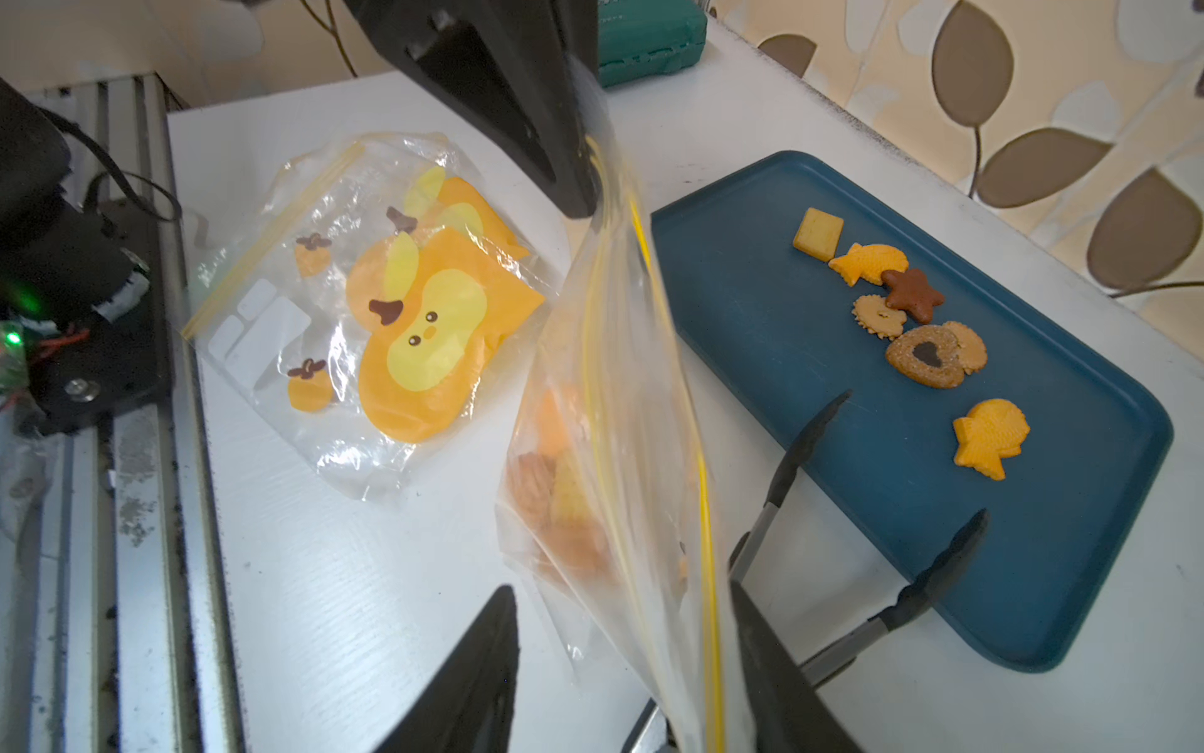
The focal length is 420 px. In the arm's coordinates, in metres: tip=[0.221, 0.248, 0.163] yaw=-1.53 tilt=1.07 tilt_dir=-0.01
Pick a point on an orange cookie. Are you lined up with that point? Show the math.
Orange cookie: at (992, 430)
Spot straight below the gripper: (588, 650)
Error right in the image ≈ 0.273 m
Error up in the image ≈ 0.121 m
Image right, in the arm's axes = (cos(yaw), sin(yaw)) = (cos(-1.53), sin(-1.53)) = (0.041, -0.999)
Image up, in the arm's axes = (-sin(yaw), cos(yaw)) = (0.999, 0.041)
Move = error right · image right + error up · image up = 0.273 · (0.041, -0.999) + 0.121 · (0.999, 0.041) = (0.132, -0.268) m
Goal = tip + move = (0.221, 0.248) + (0.132, -0.268) = (0.353, -0.020) m
Distance to move = √(0.132² + (-0.268)²) = 0.299 m
Lined up (within 0.02 m)? 0.299 ≥ 0.02, so no
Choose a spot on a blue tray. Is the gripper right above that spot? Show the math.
Blue tray: at (762, 307)
Spot straight below the gripper: (588, 650)
Error right in the image ≈ 0.136 m
Error up in the image ≈ 0.226 m
Image right, in the arm's axes = (cos(yaw), sin(yaw)) = (cos(-1.53), sin(-1.53)) = (0.041, -0.999)
Image up, in the arm's axes = (-sin(yaw), cos(yaw)) = (0.999, 0.041)
Move = error right · image right + error up · image up = 0.136 · (0.041, -0.999) + 0.226 · (0.999, 0.041) = (0.231, -0.127) m
Goal = tip + move = (0.221, 0.248) + (0.231, -0.127) = (0.452, 0.121) m
Distance to move = √(0.231² + (-0.127)²) = 0.264 m
Lined up (within 0.02 m)? 0.264 ≥ 0.02, so no
